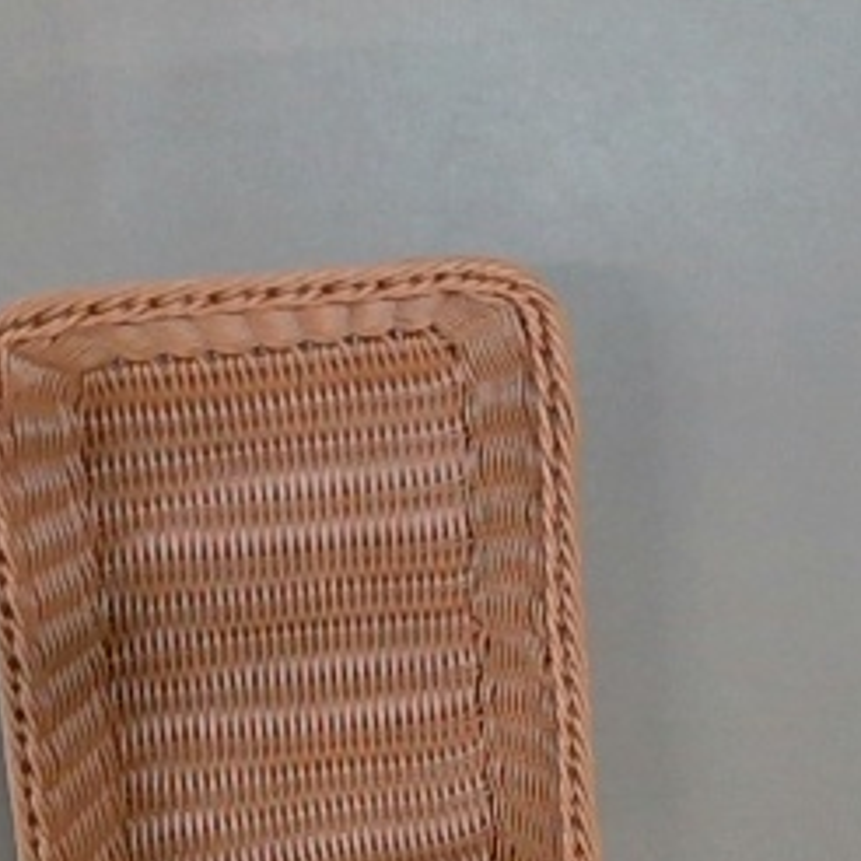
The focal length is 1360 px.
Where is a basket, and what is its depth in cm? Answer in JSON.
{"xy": [281, 544], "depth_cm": 60.1}
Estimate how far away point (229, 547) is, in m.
0.600
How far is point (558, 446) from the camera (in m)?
0.544
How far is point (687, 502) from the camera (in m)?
0.613
